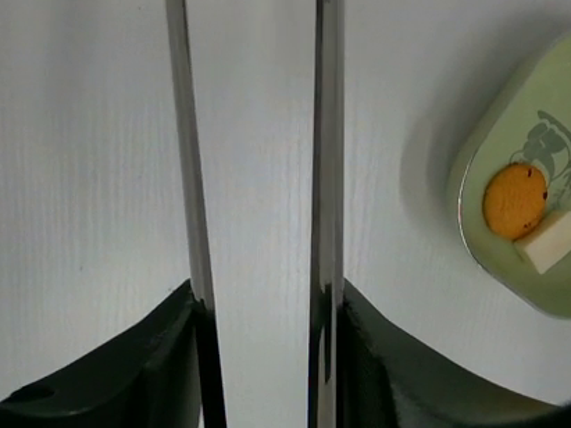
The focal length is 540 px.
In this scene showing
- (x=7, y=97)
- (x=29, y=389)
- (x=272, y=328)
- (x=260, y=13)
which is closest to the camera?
(x=29, y=389)

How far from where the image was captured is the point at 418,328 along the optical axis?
32.9 centimetres

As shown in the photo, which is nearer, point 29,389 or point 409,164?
point 29,389

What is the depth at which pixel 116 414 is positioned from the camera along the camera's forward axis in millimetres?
62

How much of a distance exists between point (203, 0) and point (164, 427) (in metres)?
0.211

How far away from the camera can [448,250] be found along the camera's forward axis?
322mm

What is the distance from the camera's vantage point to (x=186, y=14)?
9.81 inches

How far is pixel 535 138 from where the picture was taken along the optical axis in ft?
1.044

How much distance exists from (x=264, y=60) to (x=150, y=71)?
0.055m

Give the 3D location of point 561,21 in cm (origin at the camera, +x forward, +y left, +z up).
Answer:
(30.9, -15.4, 10.8)

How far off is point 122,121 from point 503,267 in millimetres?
227

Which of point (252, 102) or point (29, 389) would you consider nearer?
point (29, 389)

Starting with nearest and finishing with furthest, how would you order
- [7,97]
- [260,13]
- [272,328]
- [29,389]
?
[29,389] → [7,97] → [260,13] → [272,328]

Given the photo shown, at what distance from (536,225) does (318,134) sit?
0.479ft

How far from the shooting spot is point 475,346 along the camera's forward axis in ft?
1.133

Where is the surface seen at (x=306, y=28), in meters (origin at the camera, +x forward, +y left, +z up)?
(0.267, -0.010, 0.091)

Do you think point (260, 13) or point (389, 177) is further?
point (389, 177)

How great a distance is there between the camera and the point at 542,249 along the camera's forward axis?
32.0 cm

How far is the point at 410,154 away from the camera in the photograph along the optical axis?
11.81 inches

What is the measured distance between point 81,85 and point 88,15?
3.0cm

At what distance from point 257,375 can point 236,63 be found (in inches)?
6.64

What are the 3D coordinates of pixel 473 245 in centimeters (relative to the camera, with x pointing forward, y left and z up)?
(31.3, -10.6, -1.8)

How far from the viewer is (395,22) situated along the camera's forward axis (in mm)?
280
